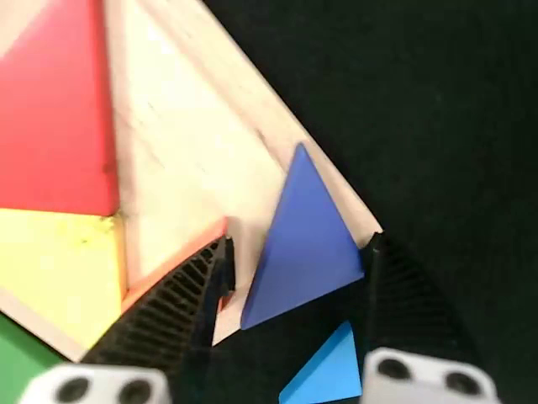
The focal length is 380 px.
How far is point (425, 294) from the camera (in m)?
0.100
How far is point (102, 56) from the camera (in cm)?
10.7
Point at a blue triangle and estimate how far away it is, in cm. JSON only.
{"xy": [308, 260], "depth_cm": 13.2}
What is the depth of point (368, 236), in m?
0.135
